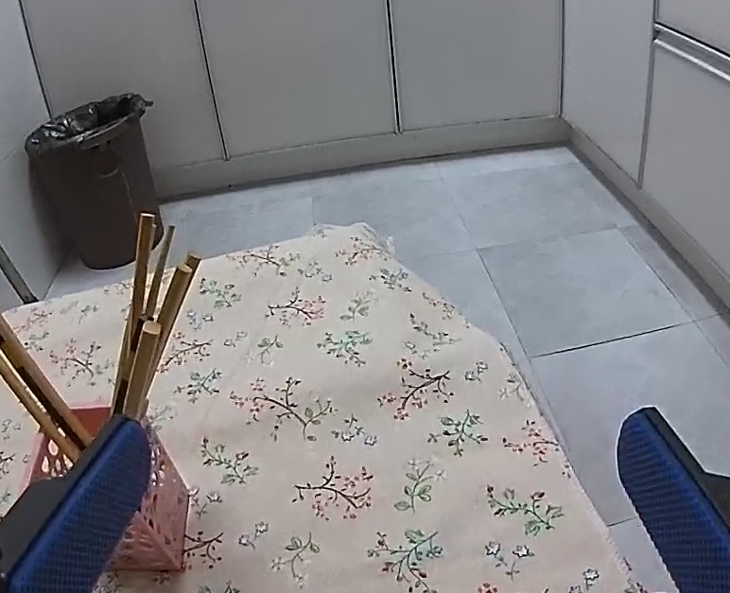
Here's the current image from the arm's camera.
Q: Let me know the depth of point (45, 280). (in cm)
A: Somewhere near 111 cm.
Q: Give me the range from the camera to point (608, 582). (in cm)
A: Point (608, 582) sits about 31 cm away.
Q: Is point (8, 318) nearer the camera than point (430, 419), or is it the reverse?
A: I'd say point (430, 419).
